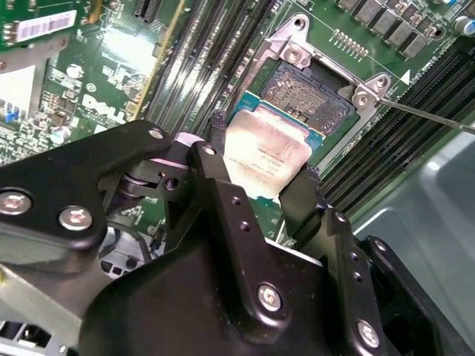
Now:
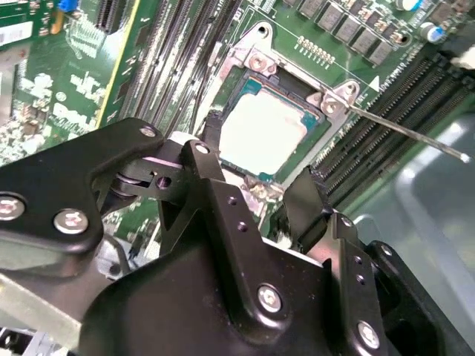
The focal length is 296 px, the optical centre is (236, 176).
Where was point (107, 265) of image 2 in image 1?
[123, 258]
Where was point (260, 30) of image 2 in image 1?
[296, 22]
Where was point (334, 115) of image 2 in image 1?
[364, 108]
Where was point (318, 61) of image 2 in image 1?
[351, 54]
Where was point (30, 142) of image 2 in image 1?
[56, 133]
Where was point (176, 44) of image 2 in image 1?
[212, 36]
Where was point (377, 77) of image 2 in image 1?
[408, 70]
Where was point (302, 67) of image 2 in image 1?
[335, 60]
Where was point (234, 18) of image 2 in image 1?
[271, 10]
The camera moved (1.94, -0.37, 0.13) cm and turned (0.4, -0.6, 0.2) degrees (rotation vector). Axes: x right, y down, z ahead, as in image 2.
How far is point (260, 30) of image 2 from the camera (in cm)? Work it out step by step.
Match in image 1: (296, 22)
Lens distortion: small
Without the rotation = (296, 22) rotated by (-0.4, 0.6, -0.2) degrees = (298, 24)
Shift in x = 298 − 260 = 38 px
Pixels from centre = 298 − 236 = 62 px
Depth = (focal length × move right − pixels from centre × move ahead) ÷ shift = (296 × 1.94 − 62 × 0.13) ÷ 38 = (574.24 − 8.06) ÷ 38 = 566.18 ÷ 38 = 14.9 cm
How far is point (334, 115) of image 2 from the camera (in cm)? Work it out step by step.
Match in image 1: (364, 108)
Lens distortion: small
Without the rotation = (364, 108) rotated by (-0.4, 0.6, -0.2) degrees = (367, 109)
Shift in x = 367 − 334 = 33 px
Pixels from centre = 367 − 236 = 131 px
Depth = (focal length × move right − pixels from centre × move ahead) ÷ shift = (296 × 1.94 − 131 × 0.13) ÷ 33 = (574.24 − 17.03) ÷ 33 = 557.21 ÷ 33 = 16.9 cm
